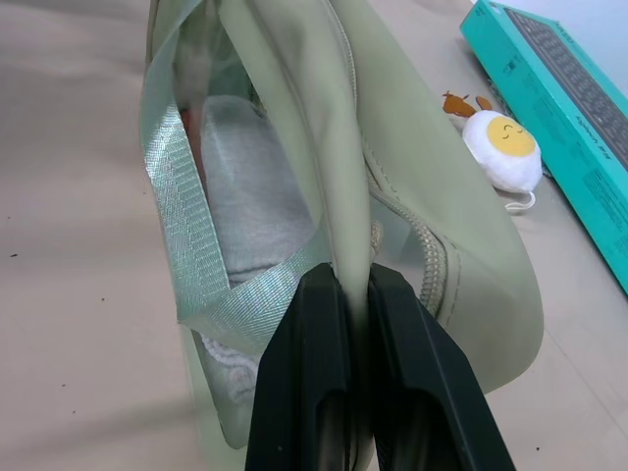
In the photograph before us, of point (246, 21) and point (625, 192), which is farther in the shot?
point (625, 192)

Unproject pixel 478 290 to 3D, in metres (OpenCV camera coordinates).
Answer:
(0.041, 0.014, 0.094)

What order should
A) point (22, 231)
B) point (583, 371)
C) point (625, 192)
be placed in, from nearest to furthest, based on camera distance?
point (22, 231)
point (583, 371)
point (625, 192)

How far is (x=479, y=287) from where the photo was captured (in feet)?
0.31

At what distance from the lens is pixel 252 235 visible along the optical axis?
0.19 m

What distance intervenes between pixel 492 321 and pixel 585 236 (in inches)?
14.79

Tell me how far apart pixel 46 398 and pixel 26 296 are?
0.178 feet

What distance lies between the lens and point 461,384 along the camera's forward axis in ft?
0.20

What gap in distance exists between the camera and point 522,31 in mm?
496

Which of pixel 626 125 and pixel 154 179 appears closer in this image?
pixel 154 179

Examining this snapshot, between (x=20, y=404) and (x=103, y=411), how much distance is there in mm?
35

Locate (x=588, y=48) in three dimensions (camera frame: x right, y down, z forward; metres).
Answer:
(0.417, -0.278, 0.570)

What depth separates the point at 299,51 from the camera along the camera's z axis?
0.11 metres

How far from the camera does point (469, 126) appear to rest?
1.247 feet

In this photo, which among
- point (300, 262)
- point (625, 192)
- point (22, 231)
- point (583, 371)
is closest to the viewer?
point (300, 262)

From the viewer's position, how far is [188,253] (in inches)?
7.13

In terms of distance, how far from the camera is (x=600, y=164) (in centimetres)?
37.5

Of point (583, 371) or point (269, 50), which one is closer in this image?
point (269, 50)

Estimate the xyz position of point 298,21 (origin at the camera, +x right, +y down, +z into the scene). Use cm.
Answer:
(-0.3, -6.4, 11.5)

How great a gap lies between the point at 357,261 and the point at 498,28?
0.54m

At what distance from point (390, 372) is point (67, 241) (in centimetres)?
21.8

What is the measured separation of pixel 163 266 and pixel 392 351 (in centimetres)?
19.2

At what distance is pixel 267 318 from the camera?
121 mm
